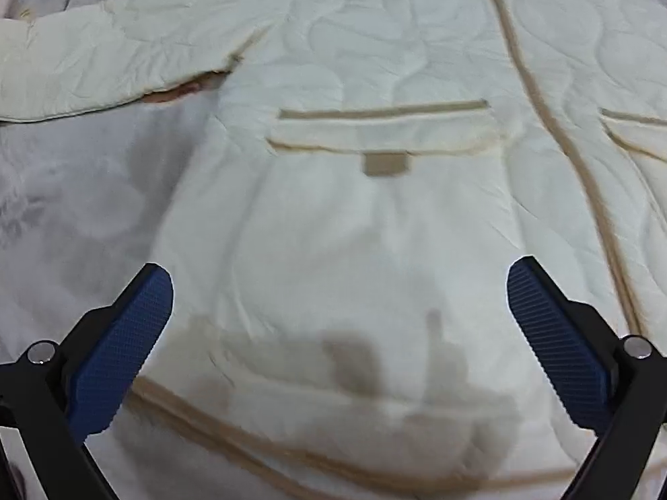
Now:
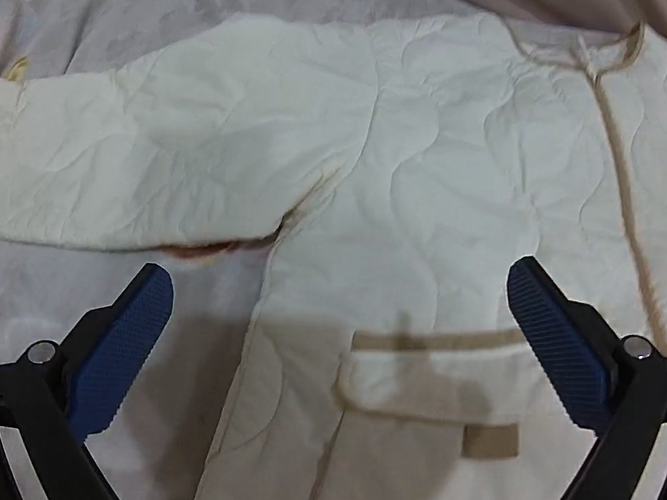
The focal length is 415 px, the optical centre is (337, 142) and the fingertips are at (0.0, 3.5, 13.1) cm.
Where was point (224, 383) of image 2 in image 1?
[186, 158]
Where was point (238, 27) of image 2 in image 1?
out of view
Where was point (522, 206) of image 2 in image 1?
[411, 39]
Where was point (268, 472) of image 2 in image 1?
[214, 197]
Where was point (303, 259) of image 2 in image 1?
[245, 78]
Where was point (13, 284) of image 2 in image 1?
[28, 147]
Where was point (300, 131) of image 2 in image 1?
[241, 8]
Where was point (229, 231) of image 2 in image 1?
[193, 69]
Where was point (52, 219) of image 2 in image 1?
[60, 97]
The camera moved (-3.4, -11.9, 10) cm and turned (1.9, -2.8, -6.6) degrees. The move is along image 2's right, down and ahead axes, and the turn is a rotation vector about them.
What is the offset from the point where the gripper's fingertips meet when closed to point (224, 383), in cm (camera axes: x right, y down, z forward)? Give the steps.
Same point in image 1: (186, 158)
Lens distortion: too large to triangulate
Estimated depth ≈ 18.7 cm
Right of the camera ≈ -6.0 cm
Down from the camera ≈ 12.8 cm
From the fingertips = (right, down, depth) − fingertips = (-6.0, 12.8, 18.7) − (0.0, 3.5, 13.1) = (-6.0, 9.3, 5.6) cm
Is that point where the fingertips would close? no
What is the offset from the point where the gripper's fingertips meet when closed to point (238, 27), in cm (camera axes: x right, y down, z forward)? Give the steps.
Same point in image 1: out of view, so can't triangulate
Estimated depth ≈ 32.9 cm
Right of the camera ≈ -8.2 cm
Down from the camera ≈ -9.6 cm
From the fingertips = (right, down, depth) − fingertips = (-8.2, -9.6, 32.9) − (0.0, 3.5, 13.1) = (-8.2, -13.1, 19.8) cm
Is that point where the fingertips would close? no
